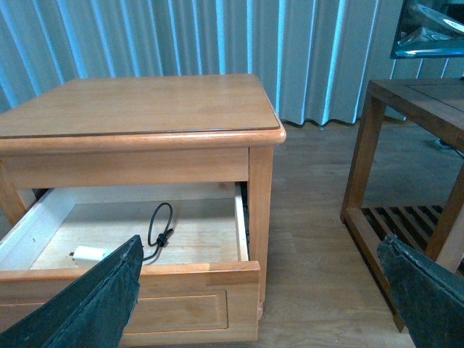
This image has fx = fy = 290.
<question>Are the gripper fingertips closer than 20 cm to the charger near (90, 253)?</question>
<answer>No</answer>
